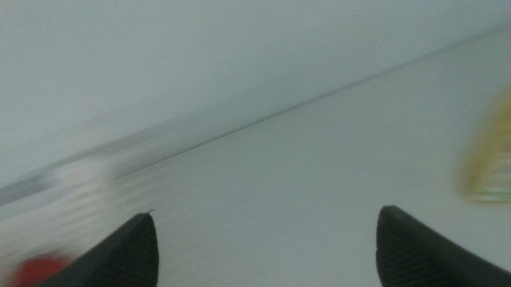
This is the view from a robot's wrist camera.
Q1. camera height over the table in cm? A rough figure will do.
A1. 40

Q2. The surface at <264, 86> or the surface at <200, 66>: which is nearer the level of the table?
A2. surface at <264, 86>

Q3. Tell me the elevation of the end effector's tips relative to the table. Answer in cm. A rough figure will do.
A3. 29

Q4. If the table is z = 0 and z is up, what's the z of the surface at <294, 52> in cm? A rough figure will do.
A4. 9

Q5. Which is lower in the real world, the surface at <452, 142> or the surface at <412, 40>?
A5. surface at <452, 142>

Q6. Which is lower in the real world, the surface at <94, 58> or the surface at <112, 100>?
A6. surface at <112, 100>

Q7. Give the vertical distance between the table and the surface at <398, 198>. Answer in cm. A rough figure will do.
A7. 0

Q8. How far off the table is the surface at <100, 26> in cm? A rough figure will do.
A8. 21

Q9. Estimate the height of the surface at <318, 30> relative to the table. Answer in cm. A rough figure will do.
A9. 11

